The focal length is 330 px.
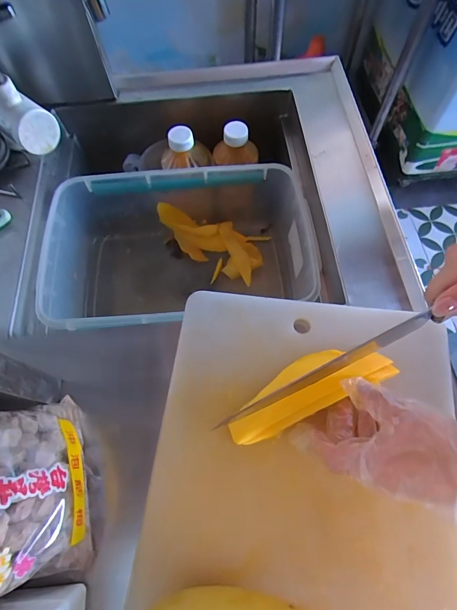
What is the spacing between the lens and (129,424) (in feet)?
1.177

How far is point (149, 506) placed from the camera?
0.983ft

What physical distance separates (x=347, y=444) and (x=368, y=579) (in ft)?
0.394

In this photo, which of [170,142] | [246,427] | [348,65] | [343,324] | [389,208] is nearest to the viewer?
[246,427]

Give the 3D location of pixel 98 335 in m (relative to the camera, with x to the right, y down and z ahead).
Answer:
(-0.153, 0.036, 0.391)

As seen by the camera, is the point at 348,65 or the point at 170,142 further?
the point at 348,65

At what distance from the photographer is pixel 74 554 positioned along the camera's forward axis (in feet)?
0.906

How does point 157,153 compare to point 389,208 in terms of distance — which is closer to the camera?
point 157,153

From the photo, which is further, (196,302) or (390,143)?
(390,143)

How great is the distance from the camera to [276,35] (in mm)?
1033

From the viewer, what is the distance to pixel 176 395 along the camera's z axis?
1.112 ft

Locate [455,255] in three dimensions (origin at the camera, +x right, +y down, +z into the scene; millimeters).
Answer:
(200, -43, 294)

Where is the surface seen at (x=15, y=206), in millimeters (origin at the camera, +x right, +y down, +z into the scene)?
(-304, -140, 476)

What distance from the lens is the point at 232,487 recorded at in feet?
1.024

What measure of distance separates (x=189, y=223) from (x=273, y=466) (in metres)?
0.429

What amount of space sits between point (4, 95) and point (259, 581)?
1.951ft

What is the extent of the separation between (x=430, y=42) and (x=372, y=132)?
0.329 metres

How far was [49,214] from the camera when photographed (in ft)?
1.583

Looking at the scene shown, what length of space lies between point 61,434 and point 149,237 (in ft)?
1.305

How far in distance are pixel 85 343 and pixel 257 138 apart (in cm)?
50.4

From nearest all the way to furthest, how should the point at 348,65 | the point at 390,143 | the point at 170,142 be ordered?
the point at 170,142 → the point at 390,143 → the point at 348,65

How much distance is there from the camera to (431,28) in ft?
3.484

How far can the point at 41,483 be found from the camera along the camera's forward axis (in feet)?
0.831
